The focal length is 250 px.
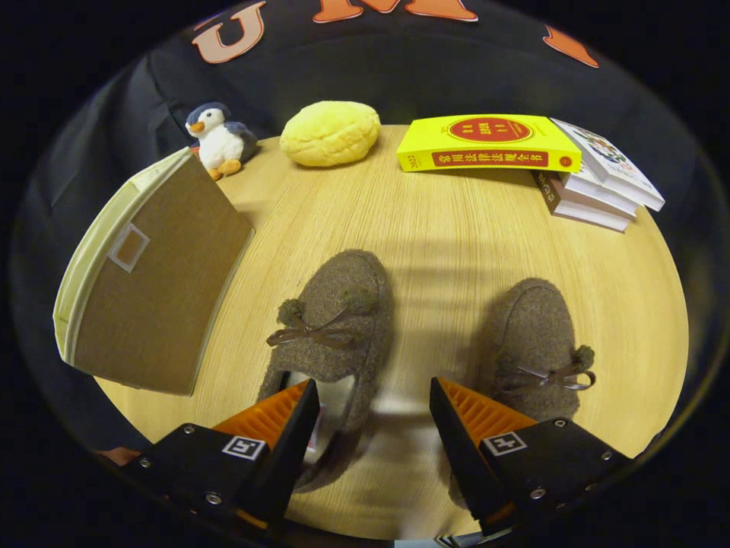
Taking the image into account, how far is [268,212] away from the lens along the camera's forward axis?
0.352 metres

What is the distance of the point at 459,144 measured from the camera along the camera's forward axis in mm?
280

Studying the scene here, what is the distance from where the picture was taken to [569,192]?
0.782ft

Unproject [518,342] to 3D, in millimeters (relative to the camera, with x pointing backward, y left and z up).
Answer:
(-139, -104, -52)

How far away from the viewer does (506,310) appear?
162 mm

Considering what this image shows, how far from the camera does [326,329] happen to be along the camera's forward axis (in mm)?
165

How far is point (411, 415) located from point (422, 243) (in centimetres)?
20.3

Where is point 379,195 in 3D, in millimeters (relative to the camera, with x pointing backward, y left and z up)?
(-326, -20, 124)

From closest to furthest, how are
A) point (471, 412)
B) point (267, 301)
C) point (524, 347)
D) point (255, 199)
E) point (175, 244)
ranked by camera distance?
1. point (471, 412)
2. point (524, 347)
3. point (175, 244)
4. point (267, 301)
5. point (255, 199)

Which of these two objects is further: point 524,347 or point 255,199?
point 255,199

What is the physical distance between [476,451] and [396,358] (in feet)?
0.508

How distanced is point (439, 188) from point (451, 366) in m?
0.259

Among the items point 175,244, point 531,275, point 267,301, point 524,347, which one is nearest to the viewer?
point 524,347

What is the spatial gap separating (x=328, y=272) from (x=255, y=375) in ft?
0.490

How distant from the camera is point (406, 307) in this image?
0.237 metres

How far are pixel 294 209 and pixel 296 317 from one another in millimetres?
226

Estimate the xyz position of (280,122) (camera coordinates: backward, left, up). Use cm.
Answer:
(-58.7, 25.5, 52.2)

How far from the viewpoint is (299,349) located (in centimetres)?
15.8

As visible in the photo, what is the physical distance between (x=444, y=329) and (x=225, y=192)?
48.2 cm

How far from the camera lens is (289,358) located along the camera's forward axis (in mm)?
155

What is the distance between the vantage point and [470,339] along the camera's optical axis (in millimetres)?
208

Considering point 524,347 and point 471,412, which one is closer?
point 471,412

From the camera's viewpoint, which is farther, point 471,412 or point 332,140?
point 332,140
